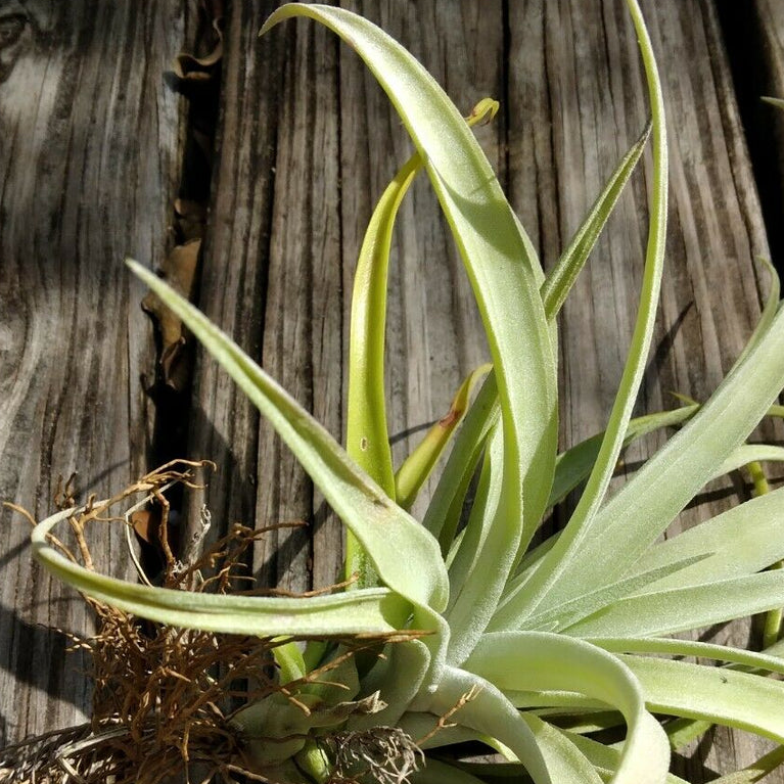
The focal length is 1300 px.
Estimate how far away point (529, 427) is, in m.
0.259
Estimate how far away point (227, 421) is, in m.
0.358
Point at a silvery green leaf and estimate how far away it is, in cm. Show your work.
Location: (326, 466)
Opposite edges: (135, 262), (446, 603)
Size in the image = √((446 − 135)² + (603 − 262)²) = 462 px
Physical size ≈ 7.8 cm
Distance = focal length × physical size ÷ size in the image = 1300 × 7.8 ÷ 462 = 21.9 cm
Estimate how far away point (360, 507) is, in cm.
22.3
